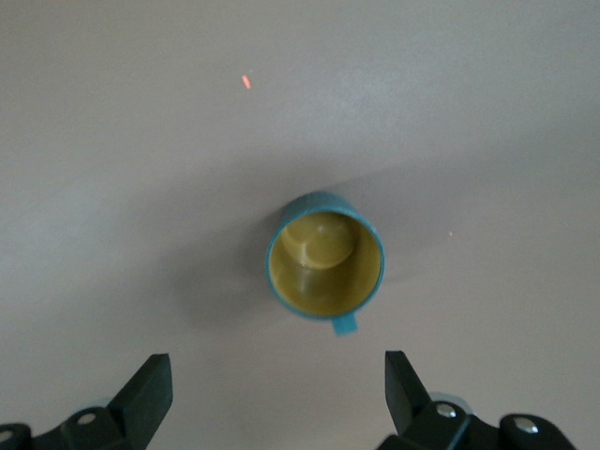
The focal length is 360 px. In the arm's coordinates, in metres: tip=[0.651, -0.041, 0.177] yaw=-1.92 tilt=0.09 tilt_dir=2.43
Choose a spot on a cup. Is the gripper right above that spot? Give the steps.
Cup: at (325, 257)
Spot straight below the gripper: (294, 252)
Gap right in the picture ≈ 0.028 m
Gap up in the picture ≈ -0.005 m
Picture right, in the arm's axes = (cos(yaw), sin(yaw)) = (cos(-1.92), sin(-1.92)) = (-0.342, -0.940)
Picture up, in the arm's axes = (-sin(yaw), cos(yaw)) = (0.940, -0.342)
Move = gap right × picture right + gap up × picture up = 0.028 × (-0.342, -0.940) + (-0.005) × (0.940, -0.342) = (-0.014, -0.025) m
Target = tip + move = (0.651, -0.041) + (-0.014, -0.025) = (0.637, -0.066) m
Distance to move = √((-0.014)² + (-0.025)²) = 0.029 m
Lined up (within 0.02 m)? 0.029 ≥ 0.02, so no
